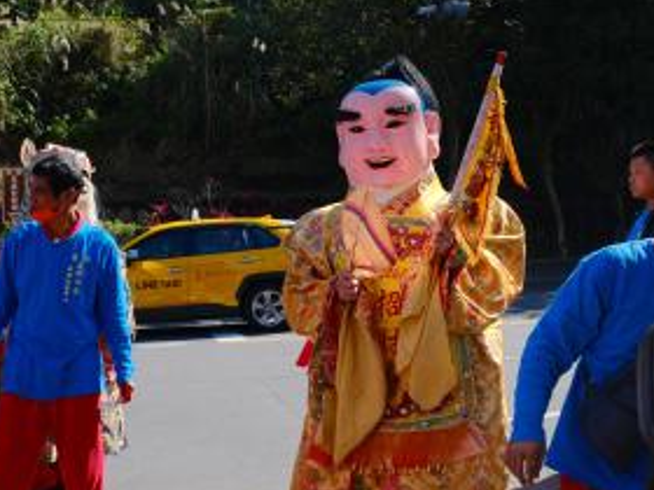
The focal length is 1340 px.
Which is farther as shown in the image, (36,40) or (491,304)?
(36,40)

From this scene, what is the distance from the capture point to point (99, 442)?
5363mm

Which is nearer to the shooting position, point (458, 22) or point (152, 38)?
point (458, 22)

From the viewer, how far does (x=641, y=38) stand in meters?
25.6

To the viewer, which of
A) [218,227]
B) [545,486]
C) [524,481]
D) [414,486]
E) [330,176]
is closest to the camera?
[524,481]

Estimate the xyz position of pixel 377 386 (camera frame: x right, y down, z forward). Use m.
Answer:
(0.17, 0.48, 4.57)

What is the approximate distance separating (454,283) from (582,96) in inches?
861

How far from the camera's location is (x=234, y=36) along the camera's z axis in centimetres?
2807

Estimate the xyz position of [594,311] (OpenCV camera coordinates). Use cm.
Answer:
(70, 17, 353)

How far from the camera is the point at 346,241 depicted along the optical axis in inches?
189

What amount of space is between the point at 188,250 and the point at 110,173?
1174 centimetres

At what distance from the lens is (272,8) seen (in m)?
27.2

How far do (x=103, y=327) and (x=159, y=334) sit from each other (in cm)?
1014

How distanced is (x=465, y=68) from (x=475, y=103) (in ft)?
2.81

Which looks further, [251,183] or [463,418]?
[251,183]

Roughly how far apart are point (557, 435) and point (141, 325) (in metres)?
12.0

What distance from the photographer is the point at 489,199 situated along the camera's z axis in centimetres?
461

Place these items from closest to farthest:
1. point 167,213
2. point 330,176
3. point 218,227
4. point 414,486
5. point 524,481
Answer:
1. point 524,481
2. point 414,486
3. point 218,227
4. point 167,213
5. point 330,176

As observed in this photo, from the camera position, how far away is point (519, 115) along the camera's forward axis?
26091mm

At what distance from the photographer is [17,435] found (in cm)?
525

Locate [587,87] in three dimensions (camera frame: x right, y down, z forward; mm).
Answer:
(5013, -3034, 25679)

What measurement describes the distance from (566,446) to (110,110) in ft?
81.4

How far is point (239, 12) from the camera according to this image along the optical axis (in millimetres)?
28656
